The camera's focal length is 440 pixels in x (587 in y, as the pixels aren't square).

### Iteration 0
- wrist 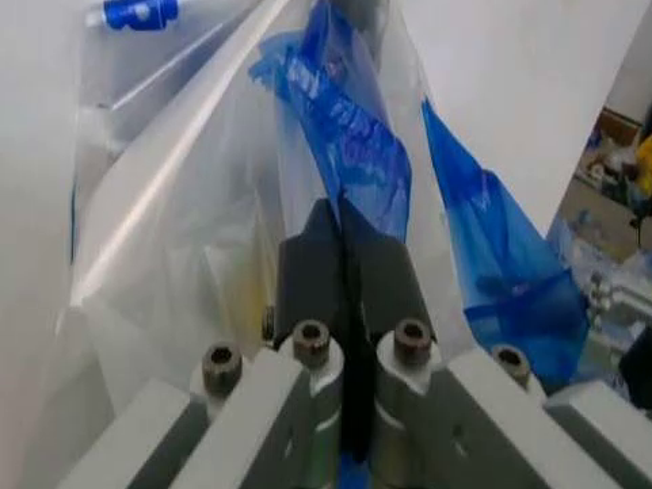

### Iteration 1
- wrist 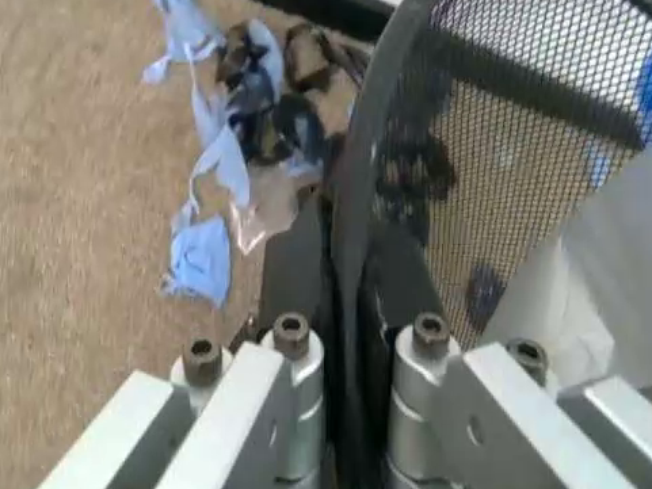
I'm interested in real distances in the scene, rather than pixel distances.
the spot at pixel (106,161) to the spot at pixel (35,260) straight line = 8.4 cm
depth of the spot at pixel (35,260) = 34.0 cm
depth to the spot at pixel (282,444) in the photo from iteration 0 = 7.2 cm
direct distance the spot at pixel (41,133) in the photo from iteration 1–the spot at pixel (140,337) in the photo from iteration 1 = 15.7 cm
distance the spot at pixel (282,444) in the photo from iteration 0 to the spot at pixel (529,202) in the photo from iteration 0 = 61.3 cm
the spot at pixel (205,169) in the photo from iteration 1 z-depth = 39.9 cm
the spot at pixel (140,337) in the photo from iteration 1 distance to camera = 36.3 cm
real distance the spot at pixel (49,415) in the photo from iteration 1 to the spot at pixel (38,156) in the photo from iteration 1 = 16.0 cm
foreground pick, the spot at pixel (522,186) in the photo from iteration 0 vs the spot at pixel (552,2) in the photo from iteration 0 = The spot at pixel (552,2) in the photo from iteration 0
